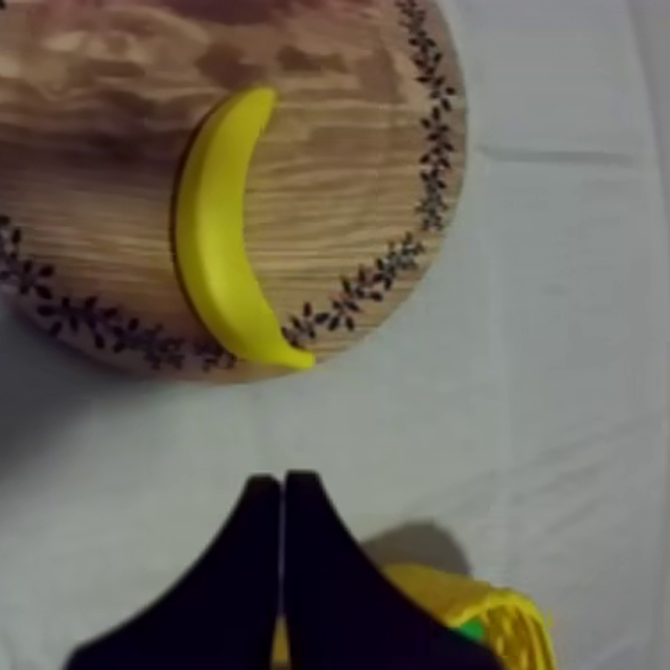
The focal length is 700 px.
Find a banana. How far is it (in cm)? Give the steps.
Position in the image: (216, 232)
Edge pixels: (214, 107), (252, 362)
Span in pixels = √((252 − 214)² + (362 − 107)²) = 258 px
Real span ≈ 12.6 cm
Distance from the camera = focal length × real span ÷ span in pixels = 700 × 12.6 ÷ 258 = 34.2 cm
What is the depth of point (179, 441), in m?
0.352
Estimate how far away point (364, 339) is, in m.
0.393
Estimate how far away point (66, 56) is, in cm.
30.6
